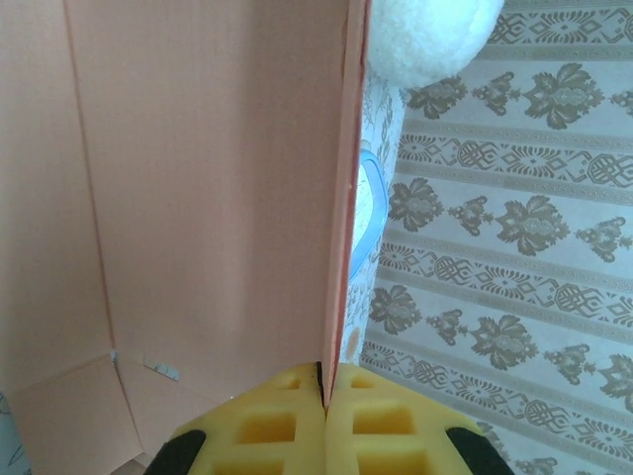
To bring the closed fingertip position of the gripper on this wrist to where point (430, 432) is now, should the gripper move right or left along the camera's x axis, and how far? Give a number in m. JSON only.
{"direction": "right", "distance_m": 0.016}

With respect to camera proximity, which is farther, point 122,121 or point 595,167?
point 595,167

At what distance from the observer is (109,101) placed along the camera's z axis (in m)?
0.129

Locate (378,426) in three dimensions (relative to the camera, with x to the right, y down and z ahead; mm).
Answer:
(11, 35, 71)

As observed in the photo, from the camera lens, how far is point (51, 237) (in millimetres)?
139

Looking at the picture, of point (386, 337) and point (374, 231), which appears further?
point (386, 337)

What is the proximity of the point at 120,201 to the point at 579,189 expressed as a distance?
445 millimetres

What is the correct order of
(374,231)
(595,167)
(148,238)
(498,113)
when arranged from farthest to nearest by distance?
(498,113) → (595,167) → (374,231) → (148,238)

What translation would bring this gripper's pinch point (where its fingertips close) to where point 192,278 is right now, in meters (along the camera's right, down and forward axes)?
(-0.045, -0.021, 0.041)

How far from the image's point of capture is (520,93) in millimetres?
428

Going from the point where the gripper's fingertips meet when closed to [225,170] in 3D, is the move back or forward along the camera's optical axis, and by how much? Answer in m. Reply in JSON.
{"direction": "forward", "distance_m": 0.023}

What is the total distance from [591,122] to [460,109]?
13.5 cm

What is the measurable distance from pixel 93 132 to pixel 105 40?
3.1 cm

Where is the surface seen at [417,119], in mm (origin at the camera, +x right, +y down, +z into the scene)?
(123, -148, 483)

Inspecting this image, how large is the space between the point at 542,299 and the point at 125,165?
0.450m

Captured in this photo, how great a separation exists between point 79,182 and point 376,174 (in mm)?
193

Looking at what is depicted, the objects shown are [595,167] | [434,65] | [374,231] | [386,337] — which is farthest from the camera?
[386,337]

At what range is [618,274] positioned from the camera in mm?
400

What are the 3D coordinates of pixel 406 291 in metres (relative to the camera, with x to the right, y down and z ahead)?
(0.114, 0.071, 0.507)

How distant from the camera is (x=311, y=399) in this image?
0.237 ft

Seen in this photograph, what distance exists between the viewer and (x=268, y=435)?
0.232 feet

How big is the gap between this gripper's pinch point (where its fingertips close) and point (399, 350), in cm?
45.3

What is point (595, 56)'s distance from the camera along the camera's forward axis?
39.5 centimetres

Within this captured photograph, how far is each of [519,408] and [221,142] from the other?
19.29 inches

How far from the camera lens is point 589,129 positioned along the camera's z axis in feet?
1.318

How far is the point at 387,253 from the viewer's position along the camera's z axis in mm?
515

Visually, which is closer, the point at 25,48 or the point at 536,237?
the point at 25,48
